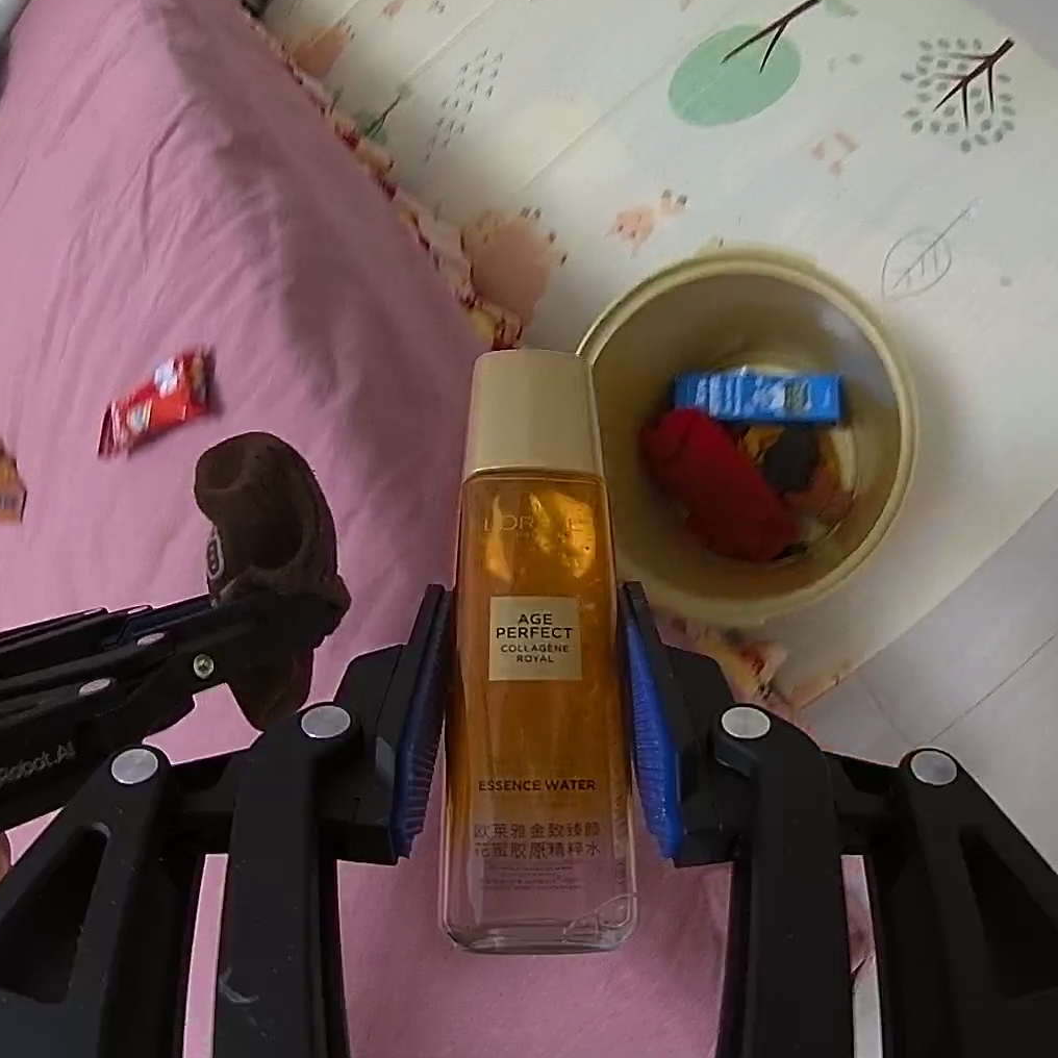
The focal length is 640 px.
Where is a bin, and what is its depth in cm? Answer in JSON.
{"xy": [897, 389], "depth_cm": 39.8}
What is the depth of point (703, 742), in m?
0.076
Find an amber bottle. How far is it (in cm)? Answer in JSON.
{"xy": [533, 637], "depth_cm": 10.1}
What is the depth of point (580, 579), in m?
0.106
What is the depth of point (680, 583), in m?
0.567
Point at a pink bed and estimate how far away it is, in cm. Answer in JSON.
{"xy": [200, 243], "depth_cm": 37.2}
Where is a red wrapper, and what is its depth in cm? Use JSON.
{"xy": [157, 409], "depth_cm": 33.0}
